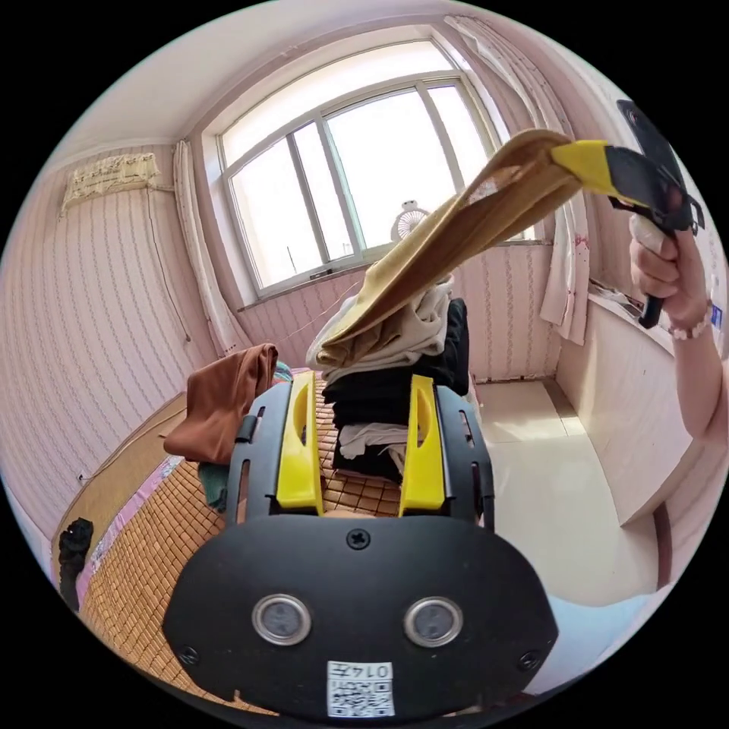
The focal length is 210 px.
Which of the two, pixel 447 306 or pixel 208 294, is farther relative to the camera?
pixel 208 294

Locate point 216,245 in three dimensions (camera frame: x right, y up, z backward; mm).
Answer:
(-1484, 1242, -1564)

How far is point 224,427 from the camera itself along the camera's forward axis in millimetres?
399

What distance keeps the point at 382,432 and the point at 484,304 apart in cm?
122.9

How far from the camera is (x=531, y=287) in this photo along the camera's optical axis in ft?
3.43

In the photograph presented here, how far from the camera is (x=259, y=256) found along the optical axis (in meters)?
1.78

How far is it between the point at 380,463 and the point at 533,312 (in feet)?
4.62

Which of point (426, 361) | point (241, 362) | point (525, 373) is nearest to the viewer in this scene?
point (426, 361)

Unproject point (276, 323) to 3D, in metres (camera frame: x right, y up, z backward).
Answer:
(-0.831, 0.447, -1.820)

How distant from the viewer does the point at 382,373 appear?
1.239 ft

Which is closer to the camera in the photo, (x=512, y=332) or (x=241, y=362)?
(x=241, y=362)

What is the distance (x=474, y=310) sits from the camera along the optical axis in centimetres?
126.0

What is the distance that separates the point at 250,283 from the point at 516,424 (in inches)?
101.10

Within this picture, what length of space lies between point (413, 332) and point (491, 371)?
1427mm

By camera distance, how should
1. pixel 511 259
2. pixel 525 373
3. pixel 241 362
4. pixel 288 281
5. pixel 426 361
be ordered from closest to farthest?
pixel 426 361
pixel 241 362
pixel 511 259
pixel 525 373
pixel 288 281

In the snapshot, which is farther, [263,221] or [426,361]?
[263,221]

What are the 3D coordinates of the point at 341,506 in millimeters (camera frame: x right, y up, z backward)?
(-55, -293, -407)

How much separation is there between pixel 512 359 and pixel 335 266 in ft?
4.99

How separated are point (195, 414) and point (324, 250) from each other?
1.55 metres

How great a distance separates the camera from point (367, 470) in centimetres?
43.9

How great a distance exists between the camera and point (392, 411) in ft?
1.27

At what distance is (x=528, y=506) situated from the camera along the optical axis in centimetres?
69.3

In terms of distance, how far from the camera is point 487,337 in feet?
4.35
